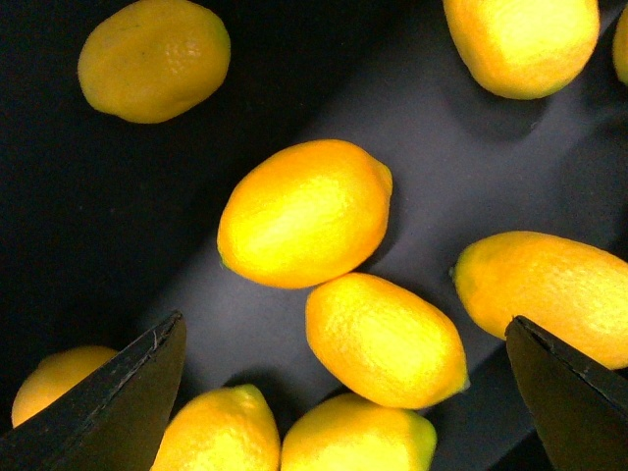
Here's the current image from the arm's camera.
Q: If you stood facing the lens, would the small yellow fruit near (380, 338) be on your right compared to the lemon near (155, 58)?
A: No.
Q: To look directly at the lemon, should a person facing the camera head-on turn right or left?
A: Right.
